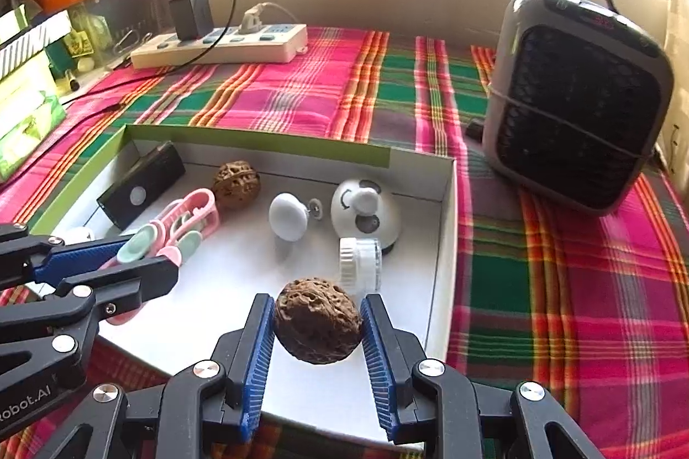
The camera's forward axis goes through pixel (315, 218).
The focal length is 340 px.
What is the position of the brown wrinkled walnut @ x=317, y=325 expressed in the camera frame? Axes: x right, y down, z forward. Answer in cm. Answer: (0.1, 3.2, 10.0)
